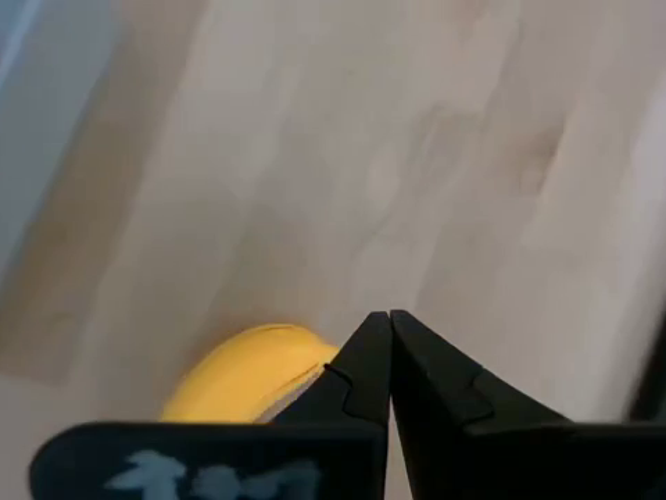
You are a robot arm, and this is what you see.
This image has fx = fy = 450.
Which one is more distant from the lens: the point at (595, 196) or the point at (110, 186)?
the point at (595, 196)
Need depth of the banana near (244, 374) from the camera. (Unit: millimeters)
190 millimeters
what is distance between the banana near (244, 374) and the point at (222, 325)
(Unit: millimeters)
33 millimeters
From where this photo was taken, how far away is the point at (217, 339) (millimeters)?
214 millimeters
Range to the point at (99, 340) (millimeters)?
200 millimeters
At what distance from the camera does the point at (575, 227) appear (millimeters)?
267 millimeters
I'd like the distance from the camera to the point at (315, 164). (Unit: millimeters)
220 millimeters
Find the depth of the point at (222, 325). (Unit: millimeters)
214 millimeters
